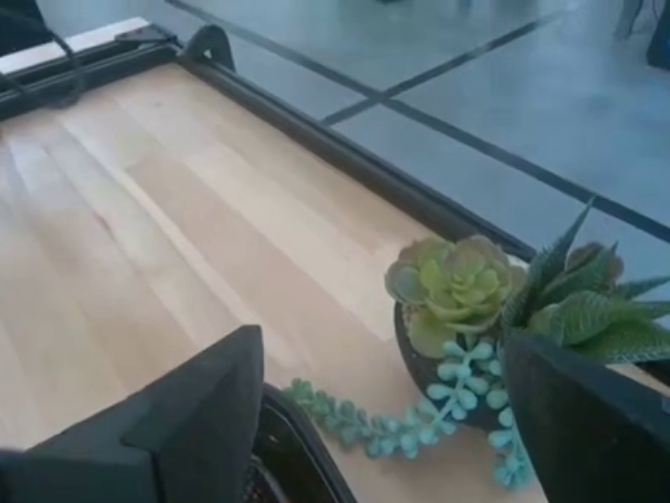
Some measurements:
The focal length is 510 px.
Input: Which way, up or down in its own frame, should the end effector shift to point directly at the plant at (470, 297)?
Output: down
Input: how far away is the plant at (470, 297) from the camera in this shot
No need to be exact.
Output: 24 centimetres
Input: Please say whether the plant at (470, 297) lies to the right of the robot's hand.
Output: yes
